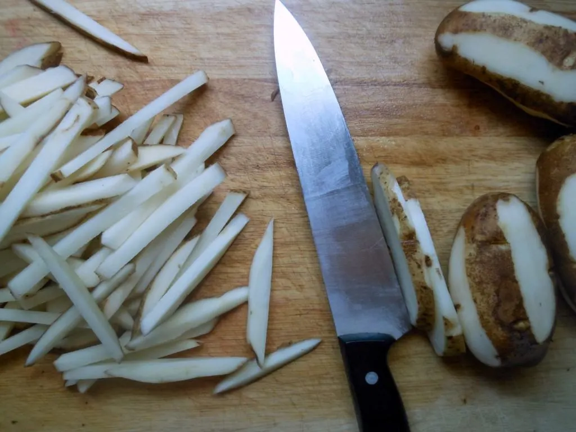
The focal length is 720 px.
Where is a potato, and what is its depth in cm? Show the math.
Pixel: (503, 282)
Opposite edges: (493, 194), (512, 365)
Apparent size = √((512 - 493)² + (365 - 194)²) = 172 px
True size ≈ 9.6 cm
Distance = focal length · true size / apparent size = 720 · 9.6 / 172 = 40.2 cm
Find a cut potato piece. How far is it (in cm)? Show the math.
Pixel: (417, 262)
Opposite edges: (381, 163), (450, 354)
Apparent size = √((450 - 381)² + (354 - 163)²) = 203 px
True size ≈ 11.5 cm
Distance = focal length · true size / apparent size = 720 · 11.5 / 203 = 40.8 cm
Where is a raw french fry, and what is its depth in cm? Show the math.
Pixel: (94, 226)
Opposite edges: (10, 289), (171, 170)
Apparent size = √((171 - 10)² + (289 - 170)²) = 200 px
True size ≈ 11.5 cm
Distance = focal length · true size / apparent size = 720 · 11.5 / 200 = 41.4 cm
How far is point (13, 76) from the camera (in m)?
0.427
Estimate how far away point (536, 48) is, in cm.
42.8
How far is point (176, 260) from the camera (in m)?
0.425
